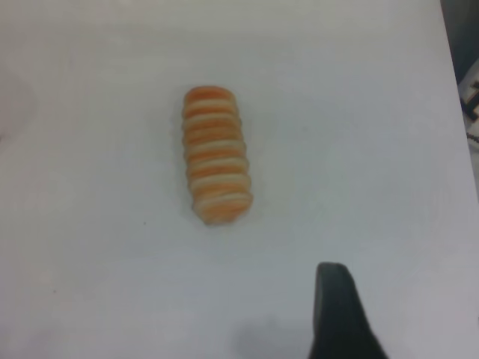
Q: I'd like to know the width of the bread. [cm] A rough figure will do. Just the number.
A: 6
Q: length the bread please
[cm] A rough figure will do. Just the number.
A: 14
